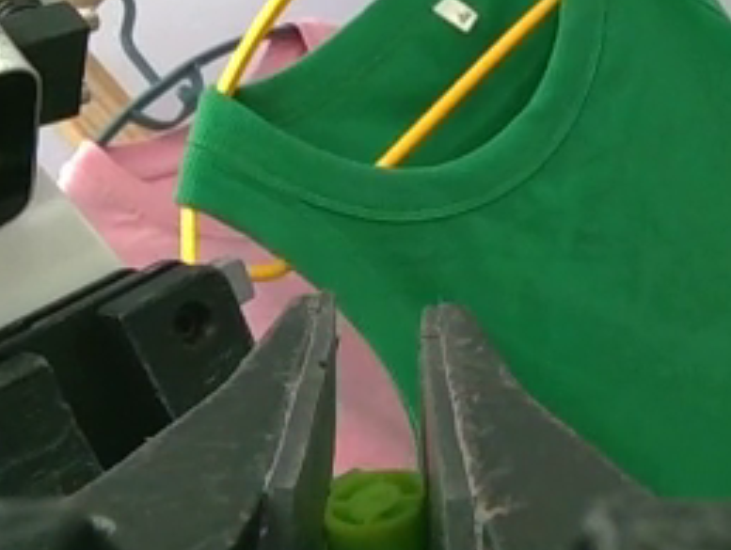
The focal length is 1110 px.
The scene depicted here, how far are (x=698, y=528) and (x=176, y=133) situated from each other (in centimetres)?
61.0

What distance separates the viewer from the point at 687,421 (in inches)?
20.35

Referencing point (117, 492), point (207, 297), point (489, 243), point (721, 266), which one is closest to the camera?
point (117, 492)

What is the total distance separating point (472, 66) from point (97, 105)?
252 millimetres

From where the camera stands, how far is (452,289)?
1.543ft

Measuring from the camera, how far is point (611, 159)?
1.642ft

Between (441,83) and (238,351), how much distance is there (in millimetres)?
308

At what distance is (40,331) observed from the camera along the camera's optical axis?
19.0 cm

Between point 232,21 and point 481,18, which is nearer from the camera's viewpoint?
point 481,18

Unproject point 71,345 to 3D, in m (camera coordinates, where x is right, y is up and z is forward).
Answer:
(-0.050, -0.012, 0.193)

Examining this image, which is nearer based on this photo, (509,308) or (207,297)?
(207,297)

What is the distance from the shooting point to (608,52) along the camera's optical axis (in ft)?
1.645

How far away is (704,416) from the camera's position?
52.0 cm

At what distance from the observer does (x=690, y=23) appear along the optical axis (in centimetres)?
51.9

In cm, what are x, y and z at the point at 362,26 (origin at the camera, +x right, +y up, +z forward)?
(-0.1, 10.8, 47.4)

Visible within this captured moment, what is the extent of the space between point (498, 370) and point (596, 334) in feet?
1.285

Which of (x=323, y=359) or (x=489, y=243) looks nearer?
(x=323, y=359)

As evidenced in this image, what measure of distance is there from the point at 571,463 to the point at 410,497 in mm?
43

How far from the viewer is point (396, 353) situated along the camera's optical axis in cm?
46.1

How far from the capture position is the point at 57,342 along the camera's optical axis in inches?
7.54

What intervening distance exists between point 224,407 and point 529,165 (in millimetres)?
393

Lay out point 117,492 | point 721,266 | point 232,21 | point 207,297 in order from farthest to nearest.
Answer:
point 232,21 → point 721,266 → point 207,297 → point 117,492

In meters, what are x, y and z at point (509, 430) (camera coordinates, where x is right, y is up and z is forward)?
(0.013, -0.013, 0.098)
